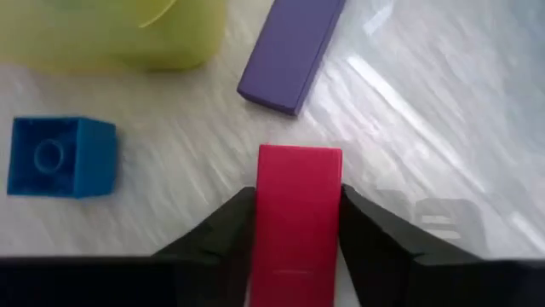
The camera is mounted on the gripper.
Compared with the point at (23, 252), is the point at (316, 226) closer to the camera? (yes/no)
Yes.
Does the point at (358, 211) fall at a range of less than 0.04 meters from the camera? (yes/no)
No.
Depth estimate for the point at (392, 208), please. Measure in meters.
It's about 0.095 meters away.
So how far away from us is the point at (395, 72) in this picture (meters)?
It's about 0.096 meters away.
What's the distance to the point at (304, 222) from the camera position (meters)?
That's 0.090 meters.
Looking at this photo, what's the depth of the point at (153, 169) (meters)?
0.107 meters, roughly.
